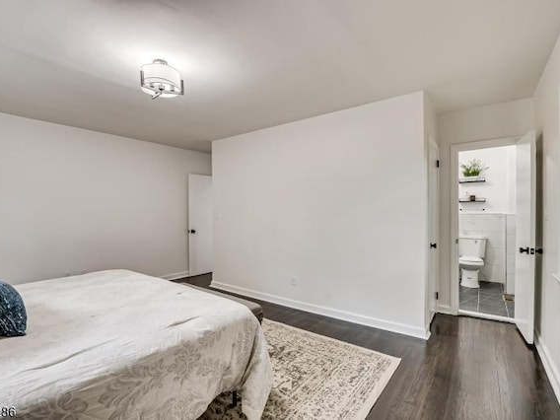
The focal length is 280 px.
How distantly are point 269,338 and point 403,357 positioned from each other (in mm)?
1254

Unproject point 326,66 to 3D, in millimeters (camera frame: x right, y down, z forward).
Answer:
(392, -1203, 2328)

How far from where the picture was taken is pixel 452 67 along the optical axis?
2.35 meters

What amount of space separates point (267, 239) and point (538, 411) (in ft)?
10.1

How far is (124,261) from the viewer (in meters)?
4.53

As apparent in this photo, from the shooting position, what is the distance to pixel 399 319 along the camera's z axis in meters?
2.97

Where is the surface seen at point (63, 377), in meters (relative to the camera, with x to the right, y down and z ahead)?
(-0.85, 0.65, 1.08)

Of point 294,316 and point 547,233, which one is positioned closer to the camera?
point 547,233

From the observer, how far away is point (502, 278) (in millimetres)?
4716

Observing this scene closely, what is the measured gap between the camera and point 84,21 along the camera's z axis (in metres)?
1.72

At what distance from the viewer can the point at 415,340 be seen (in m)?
2.78

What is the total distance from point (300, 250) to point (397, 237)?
127 cm

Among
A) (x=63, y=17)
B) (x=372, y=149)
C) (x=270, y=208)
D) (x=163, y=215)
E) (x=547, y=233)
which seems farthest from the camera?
(x=163, y=215)

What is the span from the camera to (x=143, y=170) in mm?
4791

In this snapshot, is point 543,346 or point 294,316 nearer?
point 543,346

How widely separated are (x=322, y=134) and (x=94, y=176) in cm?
347

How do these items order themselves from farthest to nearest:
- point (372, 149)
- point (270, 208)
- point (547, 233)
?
point (270, 208)
point (372, 149)
point (547, 233)

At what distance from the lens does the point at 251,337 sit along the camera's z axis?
181 cm

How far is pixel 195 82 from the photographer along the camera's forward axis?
260 centimetres

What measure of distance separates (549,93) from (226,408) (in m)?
3.46

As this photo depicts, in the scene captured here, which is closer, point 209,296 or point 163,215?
point 209,296

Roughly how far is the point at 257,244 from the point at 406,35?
310cm

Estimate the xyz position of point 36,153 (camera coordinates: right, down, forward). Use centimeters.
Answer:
(-322, -75, 365)
